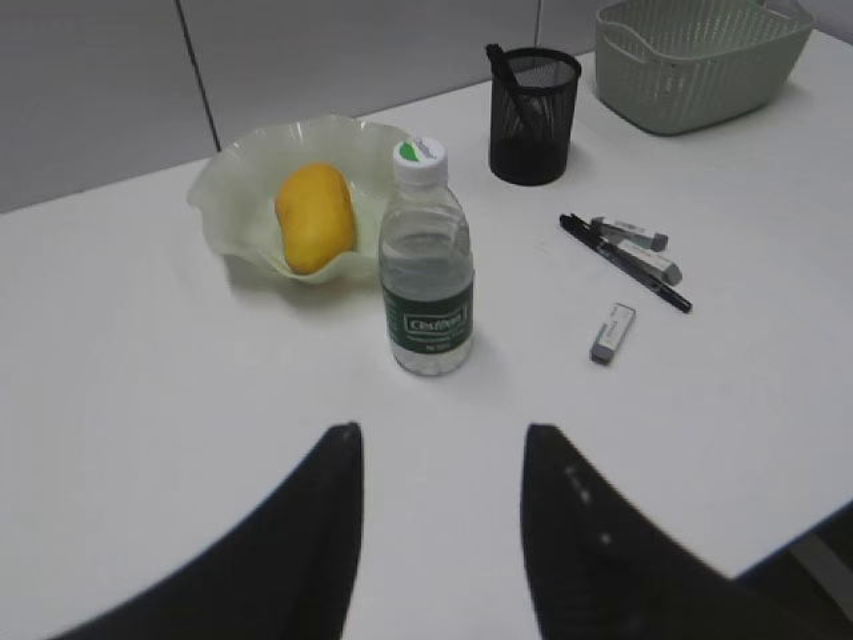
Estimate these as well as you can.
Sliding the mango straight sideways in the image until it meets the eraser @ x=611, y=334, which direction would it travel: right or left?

right

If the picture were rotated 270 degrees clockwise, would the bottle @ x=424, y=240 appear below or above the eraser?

below

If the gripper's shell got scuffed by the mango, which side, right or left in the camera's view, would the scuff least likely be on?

right

